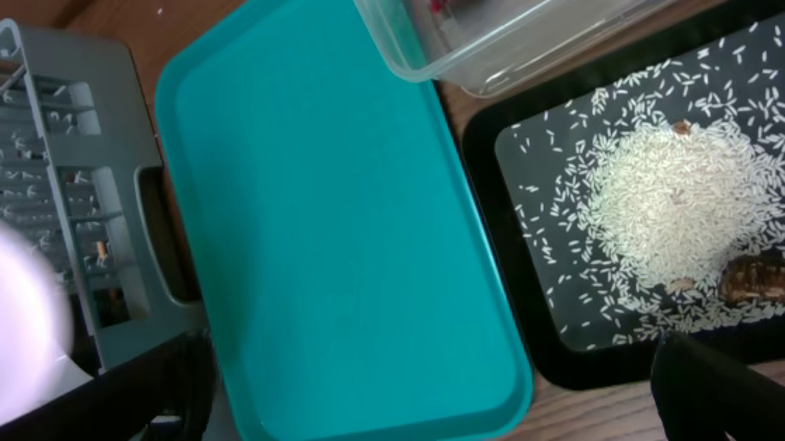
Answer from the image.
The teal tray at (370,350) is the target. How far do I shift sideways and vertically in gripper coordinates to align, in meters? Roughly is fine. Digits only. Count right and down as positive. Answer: (-0.05, 0.22)
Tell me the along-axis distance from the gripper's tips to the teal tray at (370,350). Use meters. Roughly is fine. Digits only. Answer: 0.22
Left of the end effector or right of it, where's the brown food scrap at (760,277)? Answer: right
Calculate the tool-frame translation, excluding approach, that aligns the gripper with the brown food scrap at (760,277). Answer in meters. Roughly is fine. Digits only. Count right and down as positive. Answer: (0.19, 0.08)
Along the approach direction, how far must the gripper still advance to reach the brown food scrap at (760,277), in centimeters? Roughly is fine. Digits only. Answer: 14
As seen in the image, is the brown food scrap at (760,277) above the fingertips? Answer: yes
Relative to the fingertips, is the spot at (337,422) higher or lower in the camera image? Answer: lower
